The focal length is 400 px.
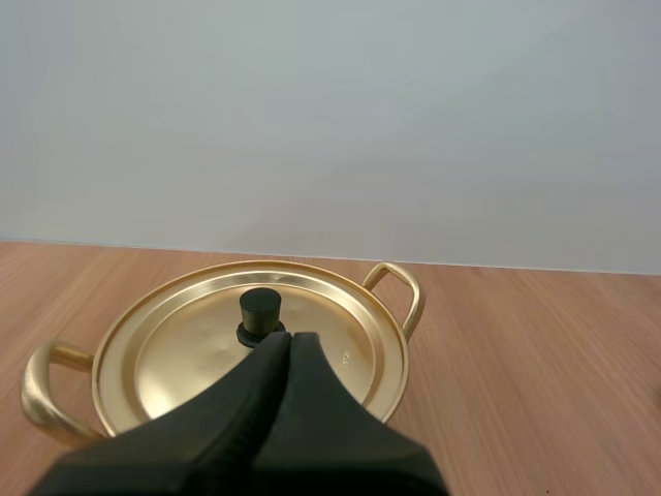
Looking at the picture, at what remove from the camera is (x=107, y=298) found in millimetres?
353

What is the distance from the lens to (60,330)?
314 millimetres

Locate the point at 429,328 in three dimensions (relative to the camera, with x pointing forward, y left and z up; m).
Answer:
(0.355, -0.081, -0.072)

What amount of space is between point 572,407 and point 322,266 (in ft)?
0.82

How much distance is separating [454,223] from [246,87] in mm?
250

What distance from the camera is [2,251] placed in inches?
15.87

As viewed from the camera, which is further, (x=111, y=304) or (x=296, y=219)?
(x=296, y=219)

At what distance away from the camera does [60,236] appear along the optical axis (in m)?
0.42

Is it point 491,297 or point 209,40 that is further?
point 491,297

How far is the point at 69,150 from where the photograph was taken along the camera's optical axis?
37.7 cm

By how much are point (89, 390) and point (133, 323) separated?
0.10 metres

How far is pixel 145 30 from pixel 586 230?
1.575 ft

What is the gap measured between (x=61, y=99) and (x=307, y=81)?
22.0cm

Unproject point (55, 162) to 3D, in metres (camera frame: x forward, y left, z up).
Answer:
(0.383, 0.272, 0.081)

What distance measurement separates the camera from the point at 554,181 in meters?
0.41

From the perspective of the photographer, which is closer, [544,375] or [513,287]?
[544,375]

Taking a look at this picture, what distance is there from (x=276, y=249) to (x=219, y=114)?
0.15m

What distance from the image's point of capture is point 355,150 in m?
0.39

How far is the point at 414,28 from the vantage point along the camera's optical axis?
0.34m

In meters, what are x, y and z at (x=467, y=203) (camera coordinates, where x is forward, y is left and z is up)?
(0.422, -0.136, 0.046)

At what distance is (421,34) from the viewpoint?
339 mm
